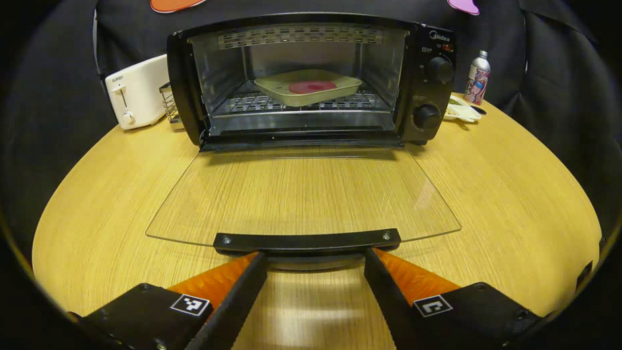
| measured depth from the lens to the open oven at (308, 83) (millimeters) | 312 |
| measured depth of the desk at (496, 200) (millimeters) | 201 |
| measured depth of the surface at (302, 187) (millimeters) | 232 |
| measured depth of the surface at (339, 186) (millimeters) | 232 |
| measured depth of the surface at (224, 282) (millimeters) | 100 |
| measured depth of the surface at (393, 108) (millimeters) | 247 |
